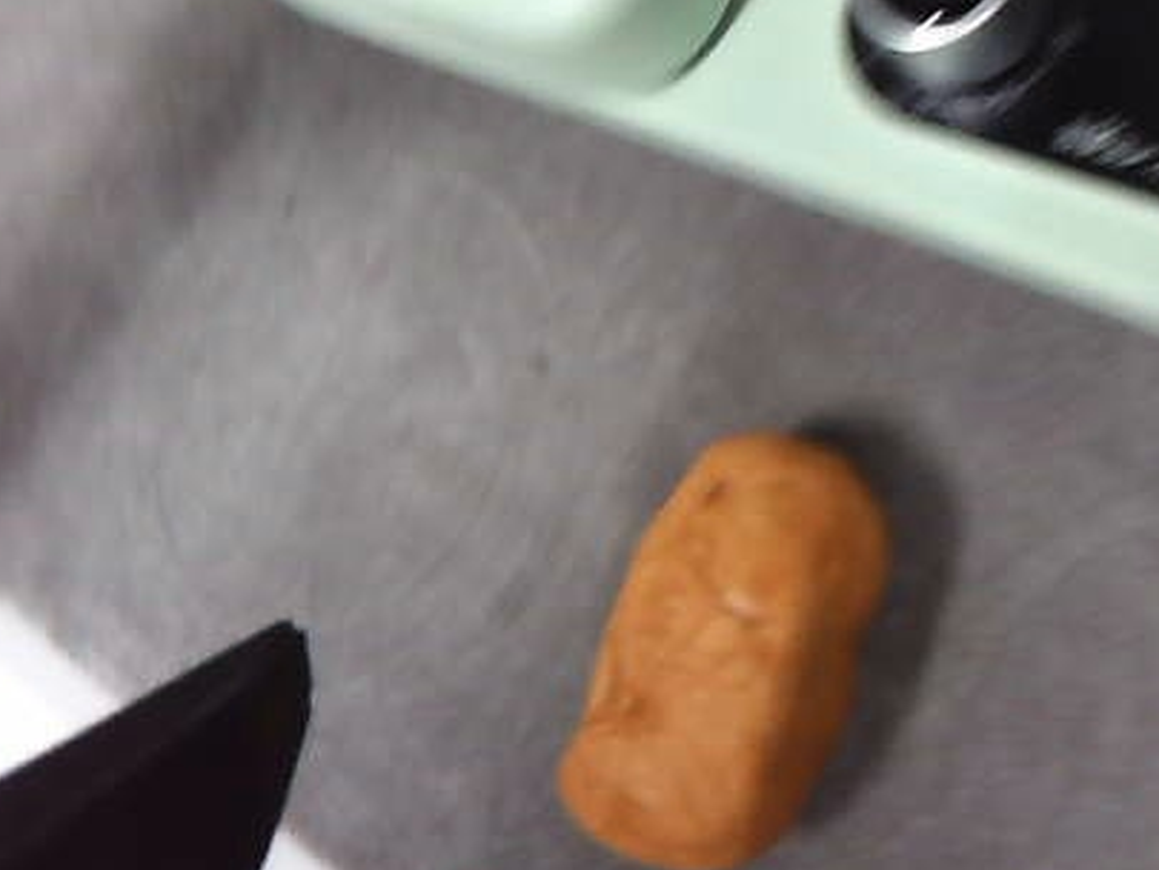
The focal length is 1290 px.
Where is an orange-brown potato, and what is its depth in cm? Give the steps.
Position in the image: (748, 599)
Edge pixels: (662, 865), (803, 441)
Size in pixels = sqrt((803 - 662)^2 + (865 - 441)^2) = 447 px
True size: about 9.0 cm
Depth = focal length * true size / size in pixels = 1290 * 9.0 / 447 = 26.0 cm
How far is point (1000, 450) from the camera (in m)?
0.290
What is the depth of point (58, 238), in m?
0.439
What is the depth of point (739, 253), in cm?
33.0
